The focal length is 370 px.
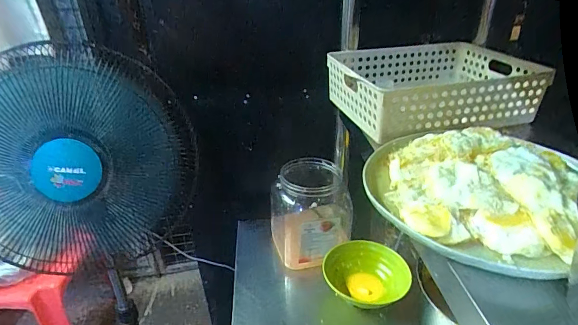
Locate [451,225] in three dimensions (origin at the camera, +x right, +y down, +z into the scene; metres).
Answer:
(0.147, 0.057, 0.337)

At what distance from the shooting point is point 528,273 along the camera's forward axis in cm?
29.7

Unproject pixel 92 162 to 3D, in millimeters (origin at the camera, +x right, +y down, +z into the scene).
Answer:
(-322, 0, 611)

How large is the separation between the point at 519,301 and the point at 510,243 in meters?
0.048

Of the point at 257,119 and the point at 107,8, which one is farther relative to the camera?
the point at 107,8

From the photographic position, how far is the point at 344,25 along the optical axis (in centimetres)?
64.2

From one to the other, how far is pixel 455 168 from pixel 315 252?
356mm

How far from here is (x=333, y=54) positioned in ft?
2.089

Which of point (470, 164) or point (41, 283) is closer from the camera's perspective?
point (470, 164)

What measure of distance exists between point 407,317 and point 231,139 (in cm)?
52.2

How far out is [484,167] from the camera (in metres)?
0.412

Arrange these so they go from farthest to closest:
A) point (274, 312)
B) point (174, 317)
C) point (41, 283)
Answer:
point (174, 317) → point (41, 283) → point (274, 312)

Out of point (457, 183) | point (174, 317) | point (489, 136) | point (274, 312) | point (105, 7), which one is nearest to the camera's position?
point (457, 183)

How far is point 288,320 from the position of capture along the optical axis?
63.6cm

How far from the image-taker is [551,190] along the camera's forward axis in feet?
1.174

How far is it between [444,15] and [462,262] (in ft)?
2.142

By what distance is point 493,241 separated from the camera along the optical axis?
333 mm

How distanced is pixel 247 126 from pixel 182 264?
1074mm

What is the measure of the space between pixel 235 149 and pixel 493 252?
2.157 ft

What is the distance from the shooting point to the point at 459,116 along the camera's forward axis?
0.529 metres

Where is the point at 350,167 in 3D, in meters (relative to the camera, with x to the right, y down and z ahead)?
(0.123, 0.009, 0.753)

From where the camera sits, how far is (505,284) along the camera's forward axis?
311 mm
